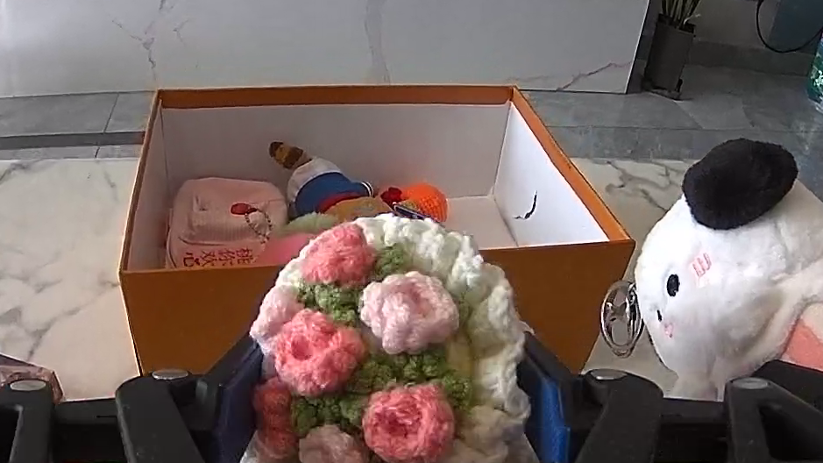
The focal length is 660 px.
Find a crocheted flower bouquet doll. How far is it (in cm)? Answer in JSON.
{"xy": [391, 338], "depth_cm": 11.3}
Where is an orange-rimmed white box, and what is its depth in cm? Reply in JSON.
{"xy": [513, 192], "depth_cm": 55.0}
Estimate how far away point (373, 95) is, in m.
0.514
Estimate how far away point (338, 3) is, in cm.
153.2
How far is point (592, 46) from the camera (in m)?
1.725
